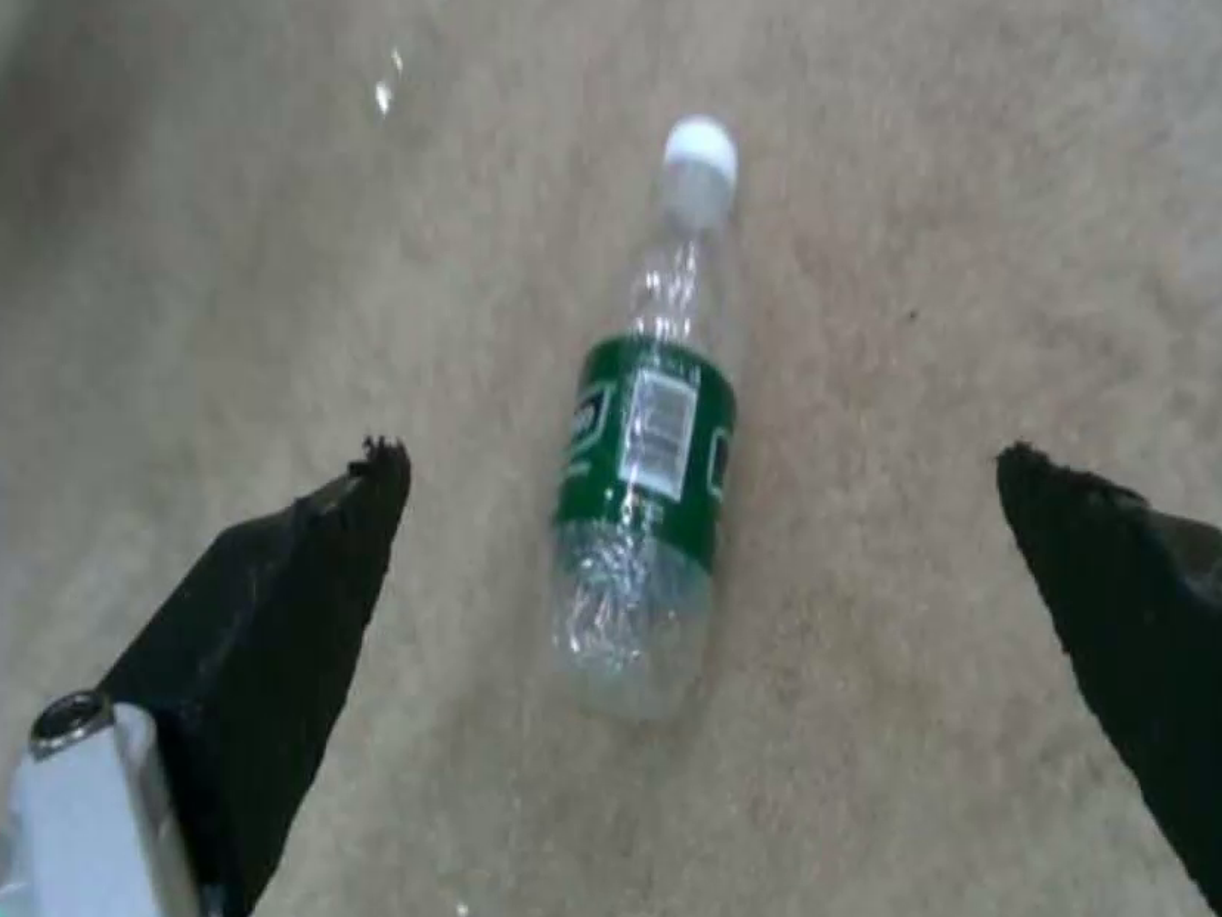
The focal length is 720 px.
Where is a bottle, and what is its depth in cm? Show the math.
Location: (653, 424)
Edge pixels: (576, 406), (732, 426)
Size in the image = √((732 - 576)² + (426 - 406)²) = 157 px
Actual size ≈ 5.5 cm
Depth = focal length × actual size / size in the image = 720 × 5.5 / 157 = 25.2 cm
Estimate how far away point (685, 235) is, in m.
0.308
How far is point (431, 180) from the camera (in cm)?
36.3
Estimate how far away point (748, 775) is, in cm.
27.4
